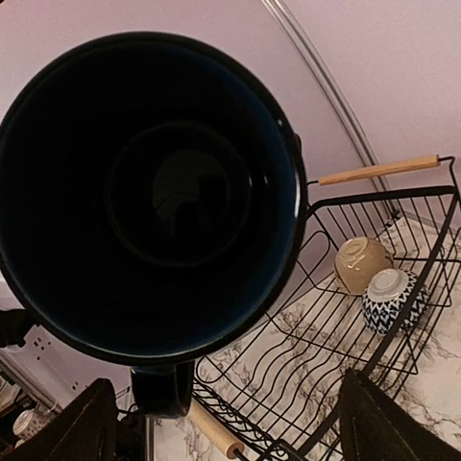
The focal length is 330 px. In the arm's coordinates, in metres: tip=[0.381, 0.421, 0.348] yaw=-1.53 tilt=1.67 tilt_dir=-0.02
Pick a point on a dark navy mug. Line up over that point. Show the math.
Dark navy mug: pixel (145, 173)
Going straight down, the gripper lands at: (225, 395)
Gap right in the picture ~ 0.004 m
Gap up in the picture ~ 0.065 m
Picture right, in the arm's axes = (cos(yaw), sin(yaw)) = (cos(-1.53), sin(-1.53)) = (0.041, -0.999)
Picture up, in the arm's axes = (-sin(yaw), cos(yaw)) = (0.999, 0.041)
Move = gap right * picture right + gap up * picture up = 0.004 * (0.041, -0.999) + 0.065 * (0.999, 0.041) = (0.065, -0.001) m
New position = tip + move = (0.381, 0.421) + (0.065, -0.001) = (0.446, 0.420) m
Length of the move = sqrt(0.065**2 + (-0.001)**2) = 0.065 m
Lined up to begin with (within 0.02 m)? 0.065 >= 0.02, so no
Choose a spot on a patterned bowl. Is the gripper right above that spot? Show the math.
Patterned bowl: pixel (390, 287)
Going straight down, the gripper lands at: (225, 395)
Gap right in the picture ~ 0.125 m
Gap up in the picture ~ 0.313 m
Picture right, in the arm's axes = (cos(yaw), sin(yaw)) = (cos(-1.53), sin(-1.53)) = (0.041, -0.999)
Picture up, in the arm's axes = (-sin(yaw), cos(yaw)) = (0.999, 0.041)
Move = gap right * picture right + gap up * picture up = 0.125 * (0.041, -0.999) + 0.313 * (0.999, 0.041) = (0.318, -0.112) m
New position = tip + move = (0.381, 0.421) + (0.318, -0.112) = (0.699, 0.309) m
Length of the move = sqrt(0.318**2 + (-0.112)**2) = 0.337 m
Lined up (within 0.02 m)? 0.337 >= 0.02, so no
